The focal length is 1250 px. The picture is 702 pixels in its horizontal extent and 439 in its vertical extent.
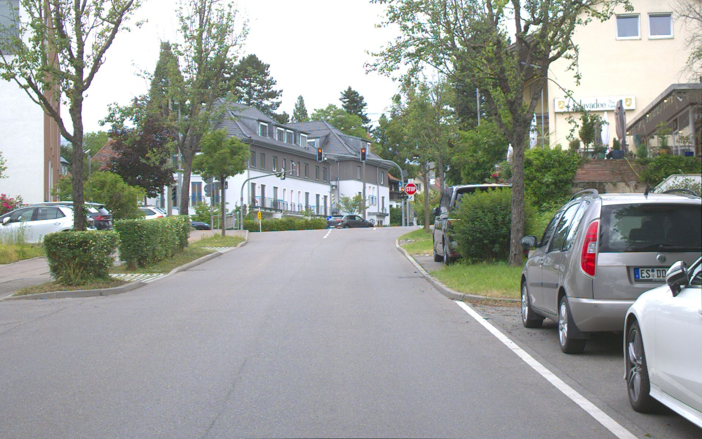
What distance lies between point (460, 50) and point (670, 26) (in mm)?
36793

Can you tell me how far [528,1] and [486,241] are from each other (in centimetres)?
473

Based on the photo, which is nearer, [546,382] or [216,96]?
[546,382]

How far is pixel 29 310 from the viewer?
62.9 ft

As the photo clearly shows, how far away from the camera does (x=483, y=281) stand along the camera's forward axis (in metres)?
21.3

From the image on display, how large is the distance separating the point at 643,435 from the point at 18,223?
3465 centimetres

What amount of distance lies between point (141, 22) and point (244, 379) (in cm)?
1424

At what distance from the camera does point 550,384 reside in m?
10.7

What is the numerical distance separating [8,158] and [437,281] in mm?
30662

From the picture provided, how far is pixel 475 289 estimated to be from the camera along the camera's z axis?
20.1 metres

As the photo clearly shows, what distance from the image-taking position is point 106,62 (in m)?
22.2

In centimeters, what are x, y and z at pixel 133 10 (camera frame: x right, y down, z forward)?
(-381, -361, 2221)

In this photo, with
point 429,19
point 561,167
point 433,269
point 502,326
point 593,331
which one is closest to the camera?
point 593,331

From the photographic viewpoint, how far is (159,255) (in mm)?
29817

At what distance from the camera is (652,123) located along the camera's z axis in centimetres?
4949

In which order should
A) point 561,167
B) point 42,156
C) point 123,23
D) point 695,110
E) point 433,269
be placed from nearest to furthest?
point 123,23, point 433,269, point 561,167, point 695,110, point 42,156

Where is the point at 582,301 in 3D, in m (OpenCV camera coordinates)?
(2.29, 0.84, 12.25)

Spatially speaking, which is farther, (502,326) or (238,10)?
(238,10)

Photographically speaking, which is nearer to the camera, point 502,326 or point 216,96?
point 502,326

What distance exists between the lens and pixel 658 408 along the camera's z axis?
8758mm

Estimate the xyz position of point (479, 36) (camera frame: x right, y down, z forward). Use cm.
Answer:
(261, -354, 2492)

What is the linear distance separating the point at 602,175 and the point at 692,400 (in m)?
34.4

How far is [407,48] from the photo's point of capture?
24578 mm
